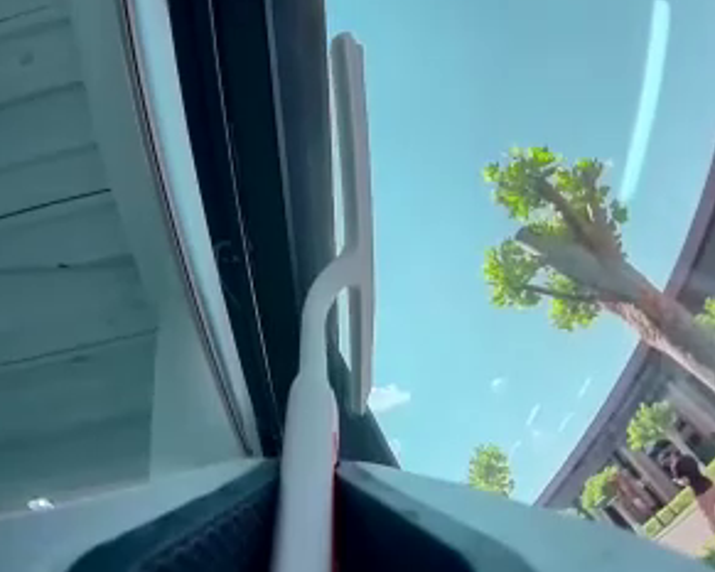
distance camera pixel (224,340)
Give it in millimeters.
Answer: 514 mm
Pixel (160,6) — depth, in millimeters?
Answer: 296 mm
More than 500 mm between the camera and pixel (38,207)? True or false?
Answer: True
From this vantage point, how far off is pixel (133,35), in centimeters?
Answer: 27 cm
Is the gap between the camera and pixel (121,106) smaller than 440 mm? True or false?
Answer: False
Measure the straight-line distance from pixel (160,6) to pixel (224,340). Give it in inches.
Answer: 17 in
